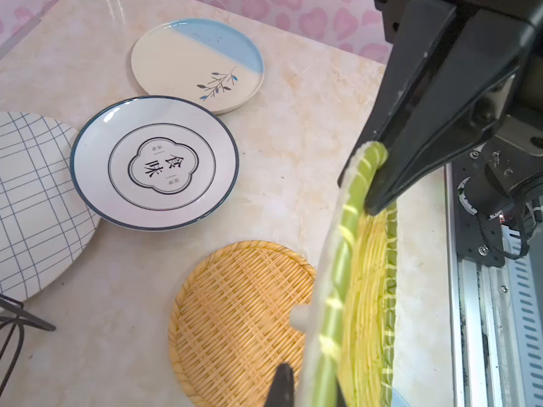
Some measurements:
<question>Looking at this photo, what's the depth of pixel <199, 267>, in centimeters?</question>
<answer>About 37.2 centimetres</answer>
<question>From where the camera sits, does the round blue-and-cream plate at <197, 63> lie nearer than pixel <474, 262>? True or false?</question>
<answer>False</answer>
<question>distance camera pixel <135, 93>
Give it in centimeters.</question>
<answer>About 50.5 centimetres</answer>
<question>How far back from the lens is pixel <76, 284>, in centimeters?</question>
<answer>About 37.3 centimetres</answer>
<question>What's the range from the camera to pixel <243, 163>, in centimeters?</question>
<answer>About 47.1 centimetres</answer>
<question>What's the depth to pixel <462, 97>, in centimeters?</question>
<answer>About 11.0 centimetres</answer>
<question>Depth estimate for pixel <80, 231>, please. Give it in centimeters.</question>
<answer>About 39.4 centimetres</answer>
